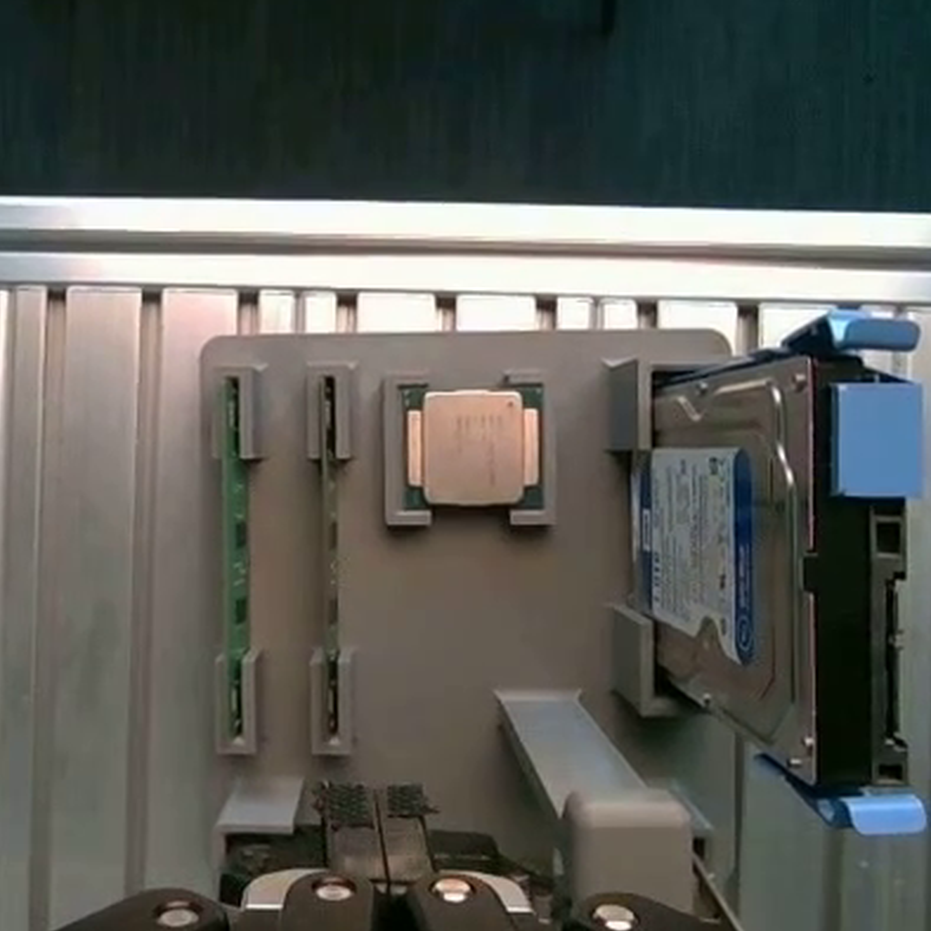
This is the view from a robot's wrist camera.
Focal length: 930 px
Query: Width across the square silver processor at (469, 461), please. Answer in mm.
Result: Somewhere near 44 mm.
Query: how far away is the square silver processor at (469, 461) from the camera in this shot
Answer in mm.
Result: Roughly 353 mm from the viewpoint.
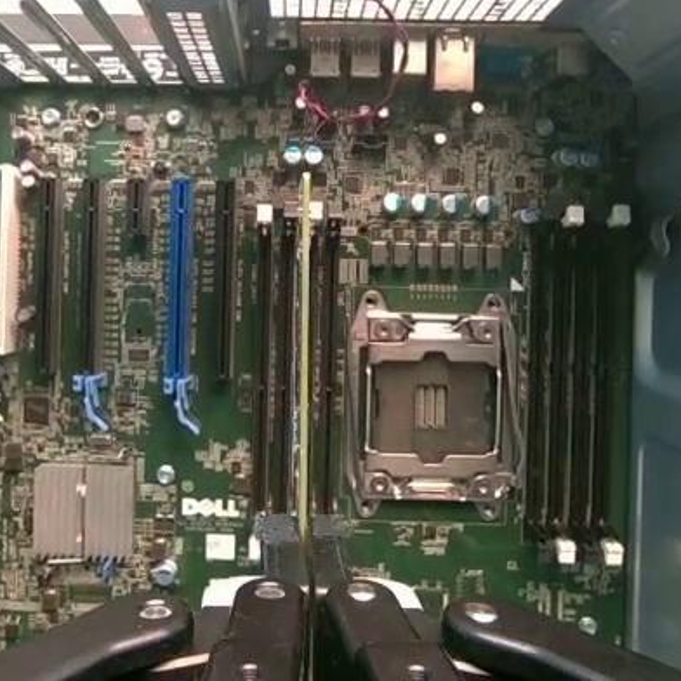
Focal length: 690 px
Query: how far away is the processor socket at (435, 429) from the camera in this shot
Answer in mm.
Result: Roughly 312 mm from the viewpoint.
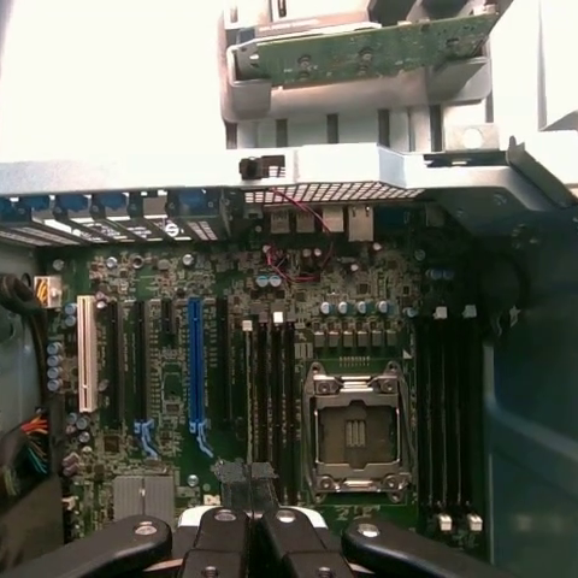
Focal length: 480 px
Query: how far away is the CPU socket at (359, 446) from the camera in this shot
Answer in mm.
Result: Roughly 345 mm from the viewpoint.
